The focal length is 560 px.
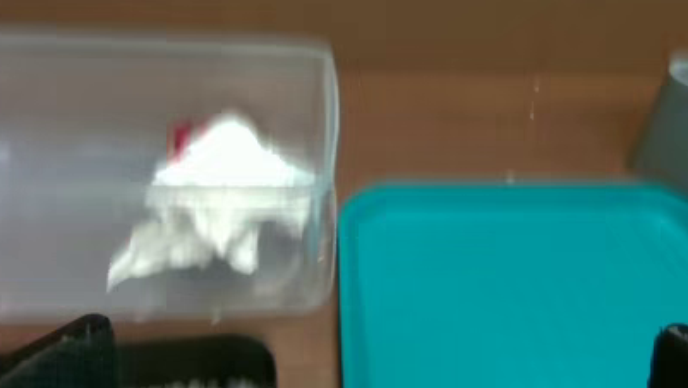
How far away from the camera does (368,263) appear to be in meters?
0.400

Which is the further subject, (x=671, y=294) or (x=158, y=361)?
(x=671, y=294)

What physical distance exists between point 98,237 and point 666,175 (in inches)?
17.78

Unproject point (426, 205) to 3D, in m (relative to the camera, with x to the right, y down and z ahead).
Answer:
(0.067, 0.009, 0.446)

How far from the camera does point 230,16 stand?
0.594 metres

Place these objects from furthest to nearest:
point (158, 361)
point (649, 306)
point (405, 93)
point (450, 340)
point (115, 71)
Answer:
1. point (405, 93)
2. point (115, 71)
3. point (649, 306)
4. point (450, 340)
5. point (158, 361)

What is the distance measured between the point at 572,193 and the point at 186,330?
313 millimetres

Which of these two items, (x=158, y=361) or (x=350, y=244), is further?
(x=350, y=244)

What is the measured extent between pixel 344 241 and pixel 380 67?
308mm

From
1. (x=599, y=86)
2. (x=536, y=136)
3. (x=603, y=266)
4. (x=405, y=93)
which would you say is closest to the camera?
(x=603, y=266)

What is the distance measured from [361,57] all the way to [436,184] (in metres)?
0.223

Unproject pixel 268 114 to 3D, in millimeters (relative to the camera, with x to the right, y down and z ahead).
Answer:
(-63, -68, 475)

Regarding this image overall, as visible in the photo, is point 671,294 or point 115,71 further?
point 115,71

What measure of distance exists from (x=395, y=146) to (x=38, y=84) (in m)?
0.301

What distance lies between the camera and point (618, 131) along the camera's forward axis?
1.854 feet

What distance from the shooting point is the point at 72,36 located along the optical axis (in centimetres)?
42.9

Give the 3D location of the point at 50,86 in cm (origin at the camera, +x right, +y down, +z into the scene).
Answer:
(-23.3, -8.6, 45.6)

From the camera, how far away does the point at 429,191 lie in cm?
44.6

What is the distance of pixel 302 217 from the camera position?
373 mm

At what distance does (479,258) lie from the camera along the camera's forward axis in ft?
1.339

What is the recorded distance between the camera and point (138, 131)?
19.08 inches

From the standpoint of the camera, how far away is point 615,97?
24.53 inches

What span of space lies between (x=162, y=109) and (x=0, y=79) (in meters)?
0.121
